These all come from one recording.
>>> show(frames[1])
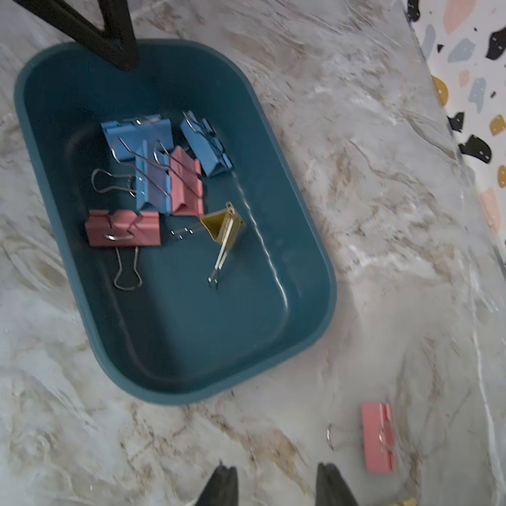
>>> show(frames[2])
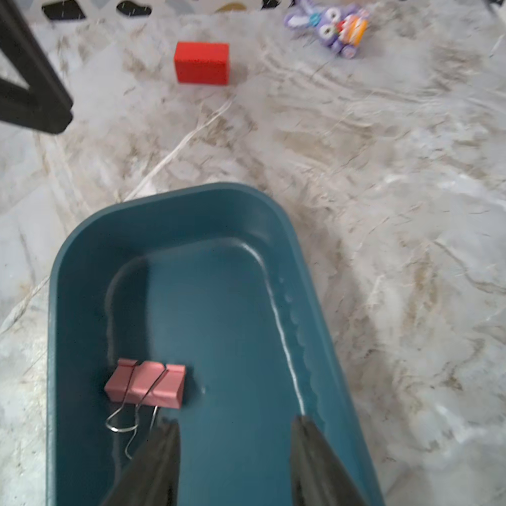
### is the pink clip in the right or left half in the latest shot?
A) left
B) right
A)

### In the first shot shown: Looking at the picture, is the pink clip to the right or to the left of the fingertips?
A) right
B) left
A)

